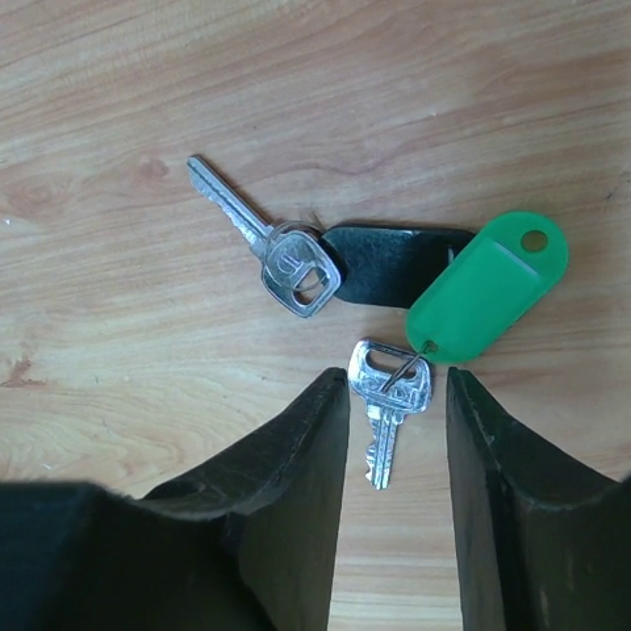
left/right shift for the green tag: 30 mm right
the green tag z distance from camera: 126 mm
